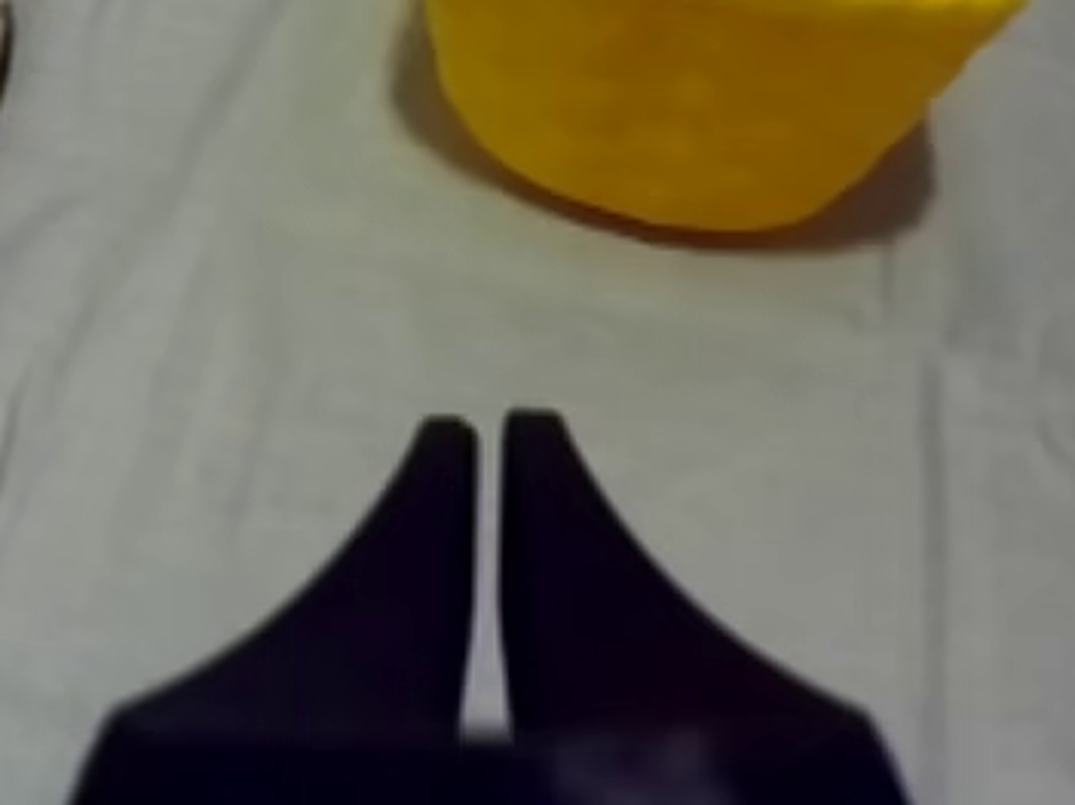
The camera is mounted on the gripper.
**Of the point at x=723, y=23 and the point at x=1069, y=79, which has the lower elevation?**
The point at x=1069, y=79.

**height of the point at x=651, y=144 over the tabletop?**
4.2 cm.

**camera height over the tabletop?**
26.2 cm.

